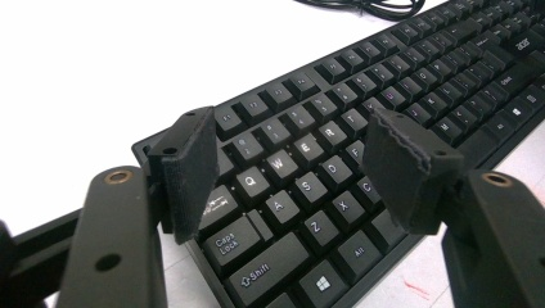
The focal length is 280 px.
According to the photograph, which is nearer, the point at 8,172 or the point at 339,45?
the point at 8,172

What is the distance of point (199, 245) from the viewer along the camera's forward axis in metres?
0.129

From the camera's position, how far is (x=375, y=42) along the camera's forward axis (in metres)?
0.214

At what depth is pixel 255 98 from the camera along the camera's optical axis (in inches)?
6.67

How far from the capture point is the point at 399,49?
0.216m

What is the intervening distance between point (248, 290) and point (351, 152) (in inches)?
3.56

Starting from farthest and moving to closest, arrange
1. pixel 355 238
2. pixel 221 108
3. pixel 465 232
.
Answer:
1. pixel 221 108
2. pixel 355 238
3. pixel 465 232

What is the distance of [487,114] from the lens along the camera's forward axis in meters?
0.193

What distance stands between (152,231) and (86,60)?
0.624ft

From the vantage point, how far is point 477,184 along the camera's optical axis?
0.070 metres

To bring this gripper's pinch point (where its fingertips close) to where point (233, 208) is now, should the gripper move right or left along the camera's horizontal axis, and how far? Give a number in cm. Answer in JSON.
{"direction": "left", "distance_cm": 2.4}

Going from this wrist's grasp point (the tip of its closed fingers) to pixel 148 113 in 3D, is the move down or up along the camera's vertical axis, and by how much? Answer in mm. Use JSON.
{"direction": "up", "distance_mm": 21}

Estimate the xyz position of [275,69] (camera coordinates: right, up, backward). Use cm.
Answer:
(0.2, 6.5, -21.6)

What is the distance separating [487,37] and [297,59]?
0.169 metres

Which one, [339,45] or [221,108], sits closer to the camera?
[221,108]

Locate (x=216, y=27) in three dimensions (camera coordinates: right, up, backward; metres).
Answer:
(-0.047, 0.106, -0.233)

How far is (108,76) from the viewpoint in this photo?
191mm

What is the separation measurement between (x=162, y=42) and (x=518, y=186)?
22.6 cm

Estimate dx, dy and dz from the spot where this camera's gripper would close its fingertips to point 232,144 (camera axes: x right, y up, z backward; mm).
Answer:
(-27, 1, -44)

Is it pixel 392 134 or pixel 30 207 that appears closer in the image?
pixel 392 134

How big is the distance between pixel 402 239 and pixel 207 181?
4.16 inches

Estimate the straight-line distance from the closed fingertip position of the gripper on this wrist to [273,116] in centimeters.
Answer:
6.3

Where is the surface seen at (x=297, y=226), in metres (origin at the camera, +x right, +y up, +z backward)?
(0.012, -0.036, -0.138)

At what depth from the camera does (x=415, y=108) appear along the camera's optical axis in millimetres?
182

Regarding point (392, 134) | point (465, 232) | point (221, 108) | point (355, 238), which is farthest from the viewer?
point (221, 108)

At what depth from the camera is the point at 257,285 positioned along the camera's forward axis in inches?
4.70
